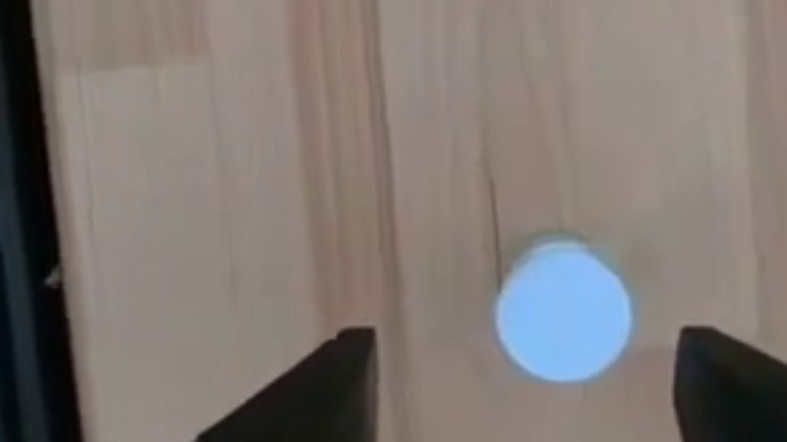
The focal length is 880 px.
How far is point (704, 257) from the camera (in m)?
0.23
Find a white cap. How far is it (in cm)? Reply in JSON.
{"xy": [564, 305], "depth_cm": 17.3}
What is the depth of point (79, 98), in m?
0.24
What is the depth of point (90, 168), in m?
0.24
